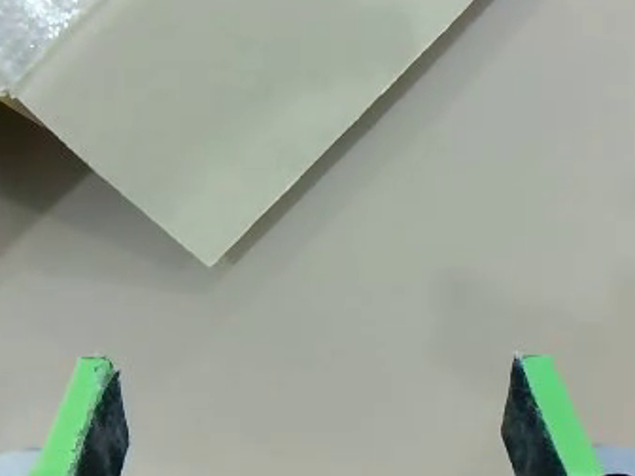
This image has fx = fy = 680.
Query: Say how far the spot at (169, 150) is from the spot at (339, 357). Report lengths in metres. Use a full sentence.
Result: The straight-line distance between the spot at (169, 150) and the spot at (339, 357) is 0.14 m.
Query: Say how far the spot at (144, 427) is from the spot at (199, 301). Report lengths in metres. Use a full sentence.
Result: The straight-line distance between the spot at (144, 427) and the spot at (199, 301) is 0.07 m.
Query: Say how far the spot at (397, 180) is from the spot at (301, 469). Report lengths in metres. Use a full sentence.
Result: The straight-line distance between the spot at (397, 180) and the spot at (301, 469) is 0.16 m.
